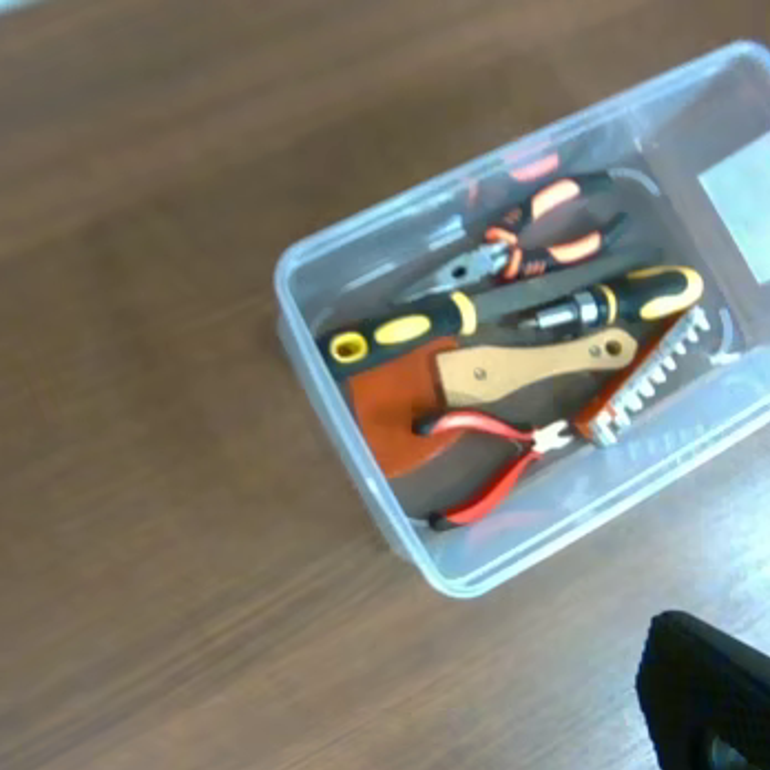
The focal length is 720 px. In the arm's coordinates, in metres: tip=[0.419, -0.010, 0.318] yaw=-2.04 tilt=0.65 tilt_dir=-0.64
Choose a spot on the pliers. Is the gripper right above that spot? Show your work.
Pliers: pixel (549, 439)
Spot straight below the gripper: (231, 557)
Offset right in the picture ~ 0.191 m
Offset up in the picture ~ 0.071 m
Picture right, in the arm's axes = (cos(yaw), sin(yaw)) = (cos(-2.04), sin(-2.04)) = (-0.452, -0.892)
Picture up, in the arm's axes = (-sin(yaw), cos(yaw)) = (0.892, -0.452)
Move = offset right * picture right + offset up * picture up = 0.191 * (-0.452, -0.892) + 0.071 * (0.892, -0.452) = (-0.023, -0.202) m
New position = tip + move = (0.419, -0.010) + (-0.023, -0.202) = (0.396, -0.212) m
Distance to move = sqrt((-0.023)**2 + (-0.202)**2) = 0.203 m
Lined up (within 0.02 m)? 0.203 >= 0.02, so no
